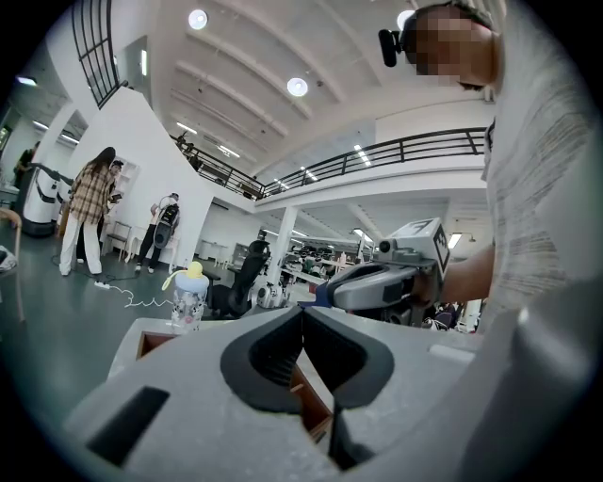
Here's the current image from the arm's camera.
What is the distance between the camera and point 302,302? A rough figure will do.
It's 214 cm away.

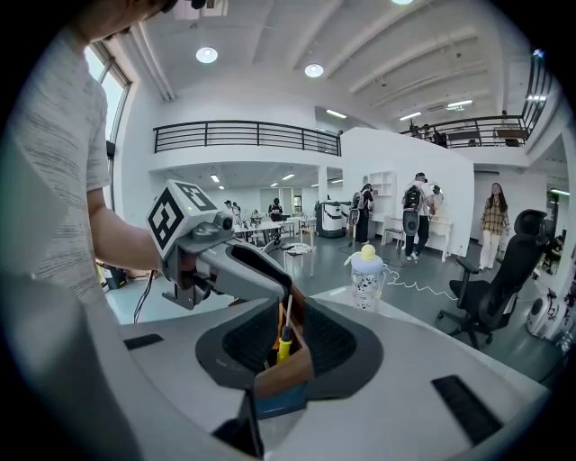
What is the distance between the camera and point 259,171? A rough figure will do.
It's 428 cm away.

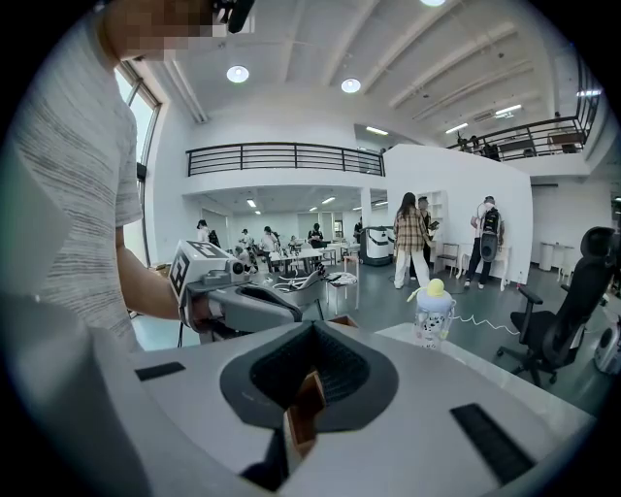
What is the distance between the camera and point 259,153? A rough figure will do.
It's 345 cm away.

